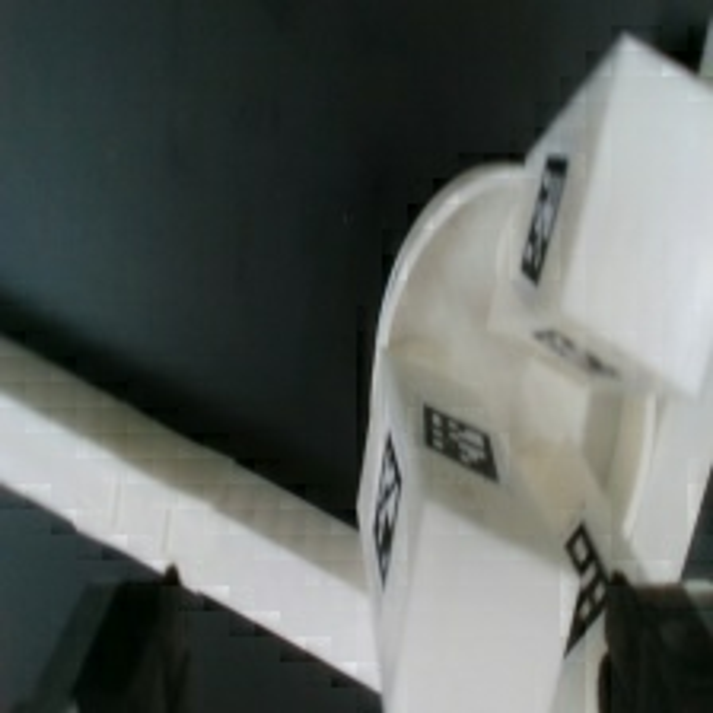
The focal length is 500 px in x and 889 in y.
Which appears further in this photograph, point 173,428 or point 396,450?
point 173,428

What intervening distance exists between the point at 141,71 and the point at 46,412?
84 mm

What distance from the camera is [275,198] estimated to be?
20.8cm

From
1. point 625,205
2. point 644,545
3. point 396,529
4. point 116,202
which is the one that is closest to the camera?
point 625,205

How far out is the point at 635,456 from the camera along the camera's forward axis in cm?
18.4

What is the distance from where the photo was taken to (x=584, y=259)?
11.5 centimetres

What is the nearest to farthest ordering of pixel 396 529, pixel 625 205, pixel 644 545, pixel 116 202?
pixel 625 205, pixel 396 529, pixel 644 545, pixel 116 202

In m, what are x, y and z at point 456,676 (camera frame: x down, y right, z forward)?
(0.043, 0.022, 0.118)

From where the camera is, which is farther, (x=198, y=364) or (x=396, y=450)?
(x=198, y=364)

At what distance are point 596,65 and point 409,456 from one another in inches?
5.04

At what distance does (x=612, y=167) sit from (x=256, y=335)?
0.146 meters

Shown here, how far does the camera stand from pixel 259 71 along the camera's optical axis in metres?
0.202

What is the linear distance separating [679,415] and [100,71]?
0.233 metres

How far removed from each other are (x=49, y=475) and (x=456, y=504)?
0.162m

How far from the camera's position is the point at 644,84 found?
0.357 feet

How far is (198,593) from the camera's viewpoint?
0.230m

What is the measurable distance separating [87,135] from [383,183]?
12.3 cm

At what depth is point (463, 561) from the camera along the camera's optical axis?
114 millimetres

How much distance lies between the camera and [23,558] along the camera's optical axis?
0.233m

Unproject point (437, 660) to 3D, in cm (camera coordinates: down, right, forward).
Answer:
(4.1, 1.8, 11.7)

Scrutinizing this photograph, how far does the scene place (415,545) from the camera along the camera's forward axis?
0.378 feet

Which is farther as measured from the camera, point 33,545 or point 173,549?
point 33,545

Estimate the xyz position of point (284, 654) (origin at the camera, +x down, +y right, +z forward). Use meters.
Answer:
(0.079, -0.035, 0.232)
